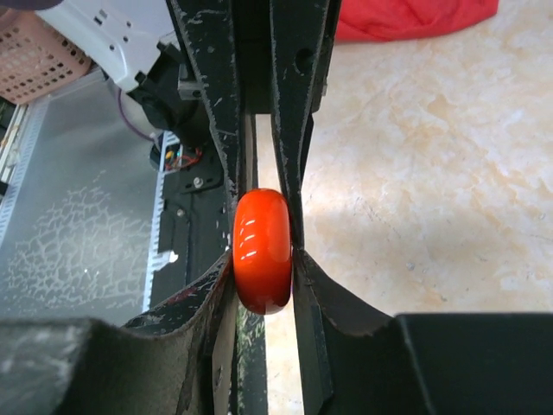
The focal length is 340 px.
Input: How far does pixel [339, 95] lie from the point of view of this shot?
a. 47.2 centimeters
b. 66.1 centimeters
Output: a
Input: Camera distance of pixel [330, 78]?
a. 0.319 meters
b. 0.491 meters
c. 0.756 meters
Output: b
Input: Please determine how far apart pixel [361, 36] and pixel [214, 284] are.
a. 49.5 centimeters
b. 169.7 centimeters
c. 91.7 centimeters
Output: a
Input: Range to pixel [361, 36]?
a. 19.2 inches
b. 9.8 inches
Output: a
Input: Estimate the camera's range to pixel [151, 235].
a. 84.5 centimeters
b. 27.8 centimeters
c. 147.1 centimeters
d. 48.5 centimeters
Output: d
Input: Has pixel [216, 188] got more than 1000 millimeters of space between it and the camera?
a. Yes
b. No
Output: b
